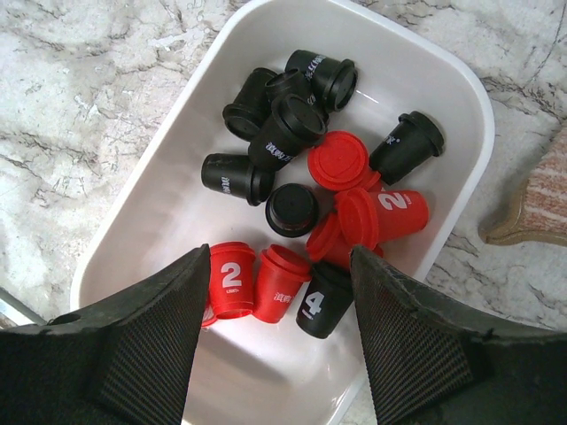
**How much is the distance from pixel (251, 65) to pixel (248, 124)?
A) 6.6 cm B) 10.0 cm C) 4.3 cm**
C

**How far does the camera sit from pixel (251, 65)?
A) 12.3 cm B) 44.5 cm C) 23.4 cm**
C

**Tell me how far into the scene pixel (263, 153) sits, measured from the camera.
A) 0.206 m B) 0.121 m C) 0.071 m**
A

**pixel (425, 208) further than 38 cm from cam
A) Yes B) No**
B

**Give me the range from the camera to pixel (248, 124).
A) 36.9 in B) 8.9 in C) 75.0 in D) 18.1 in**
B

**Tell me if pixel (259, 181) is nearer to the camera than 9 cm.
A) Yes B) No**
B

